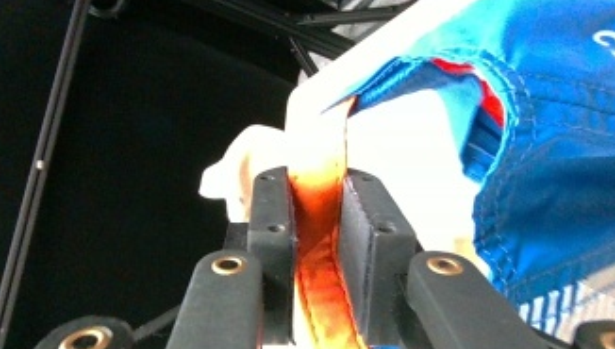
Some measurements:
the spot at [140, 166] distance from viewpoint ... 1.34 m
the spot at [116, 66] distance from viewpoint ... 1.35 m
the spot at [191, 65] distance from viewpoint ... 1.53 m
